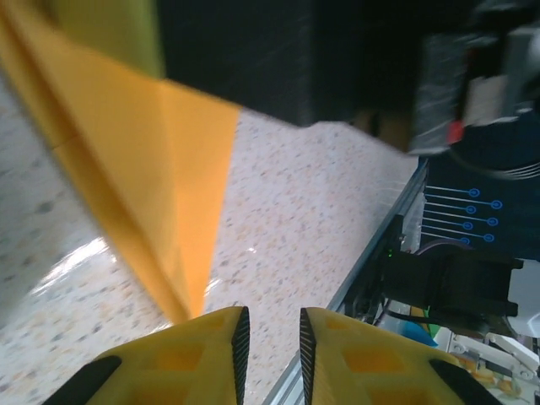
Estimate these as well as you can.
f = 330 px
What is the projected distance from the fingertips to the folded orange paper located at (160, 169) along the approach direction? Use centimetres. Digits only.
4.4
